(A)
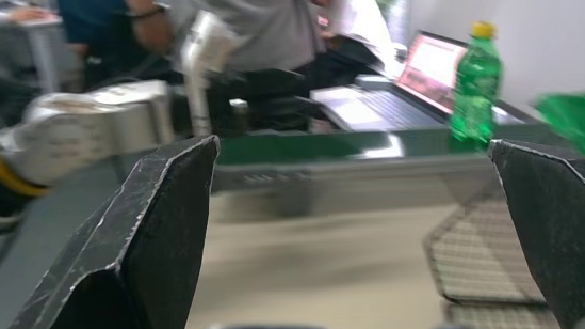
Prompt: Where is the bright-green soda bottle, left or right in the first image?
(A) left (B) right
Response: B

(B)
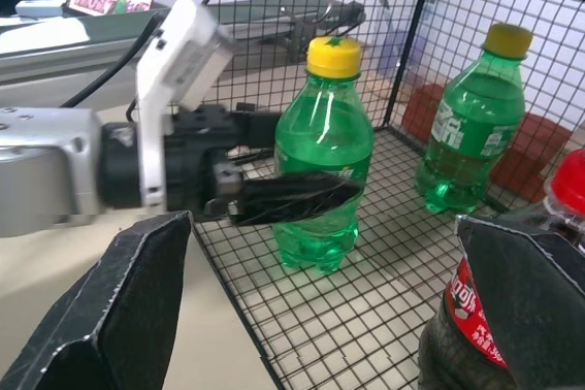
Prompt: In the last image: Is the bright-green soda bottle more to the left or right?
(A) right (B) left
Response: A

